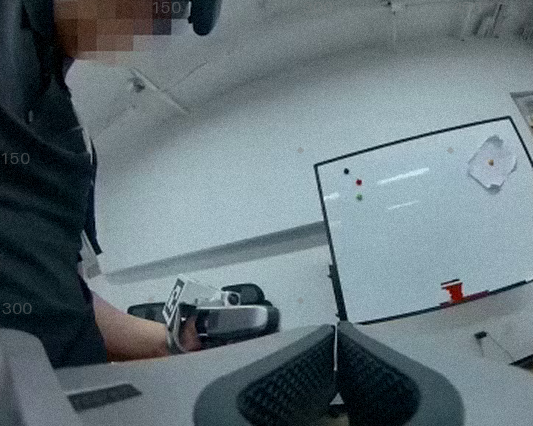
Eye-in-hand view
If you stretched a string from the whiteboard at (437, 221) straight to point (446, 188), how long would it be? 7.3 inches.
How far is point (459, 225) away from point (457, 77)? 60.5 inches.
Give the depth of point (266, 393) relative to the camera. 2.5 inches.
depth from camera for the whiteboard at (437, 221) 33.2 inches.
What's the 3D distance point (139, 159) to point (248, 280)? 83.4 inches.
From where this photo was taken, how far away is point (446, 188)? 33.4 inches.
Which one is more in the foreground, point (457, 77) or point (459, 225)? Point (459, 225).
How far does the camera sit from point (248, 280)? 70.3 inches.
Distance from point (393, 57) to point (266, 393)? 96.2 inches.
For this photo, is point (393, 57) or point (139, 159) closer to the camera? Point (393, 57).
